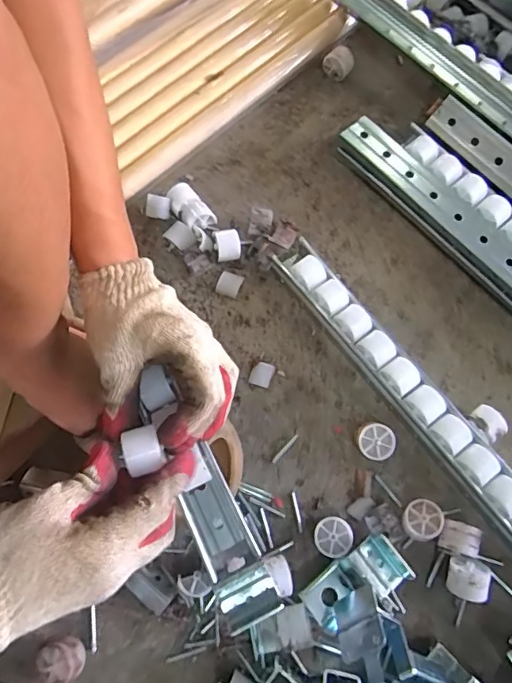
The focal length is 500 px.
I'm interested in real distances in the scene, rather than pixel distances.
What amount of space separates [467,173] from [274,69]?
0.28 metres

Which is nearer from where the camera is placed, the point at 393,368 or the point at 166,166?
the point at 393,368

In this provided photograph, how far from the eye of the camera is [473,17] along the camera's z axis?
2.194 feet

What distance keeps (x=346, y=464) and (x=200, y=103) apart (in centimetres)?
46.9

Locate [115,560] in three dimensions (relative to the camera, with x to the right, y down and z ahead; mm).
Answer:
(-86, 134, 303)

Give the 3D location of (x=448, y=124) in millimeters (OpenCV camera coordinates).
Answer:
(227, -255, 584)

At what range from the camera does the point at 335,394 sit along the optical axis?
1.703ft

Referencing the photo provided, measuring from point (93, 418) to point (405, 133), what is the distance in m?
0.49

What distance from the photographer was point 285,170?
24.04 inches

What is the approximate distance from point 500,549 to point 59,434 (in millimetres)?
453

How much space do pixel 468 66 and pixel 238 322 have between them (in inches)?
15.55

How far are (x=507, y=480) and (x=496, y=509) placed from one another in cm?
2.9

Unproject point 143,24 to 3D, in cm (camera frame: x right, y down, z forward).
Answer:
(-14.7, -41.6, 65.0)

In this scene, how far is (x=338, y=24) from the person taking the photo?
25.70 inches

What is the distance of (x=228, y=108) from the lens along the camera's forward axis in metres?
0.63

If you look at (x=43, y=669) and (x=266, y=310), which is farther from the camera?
(x=266, y=310)

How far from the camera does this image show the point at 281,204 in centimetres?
59.9

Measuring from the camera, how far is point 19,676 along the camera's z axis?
0.44 m

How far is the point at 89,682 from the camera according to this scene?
437 mm

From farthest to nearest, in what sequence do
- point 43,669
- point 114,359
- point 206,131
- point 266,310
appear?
point 206,131
point 266,310
point 43,669
point 114,359

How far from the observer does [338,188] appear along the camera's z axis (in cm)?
60.6

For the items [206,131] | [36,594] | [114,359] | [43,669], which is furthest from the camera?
[206,131]

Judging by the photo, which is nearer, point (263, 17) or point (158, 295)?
point (158, 295)
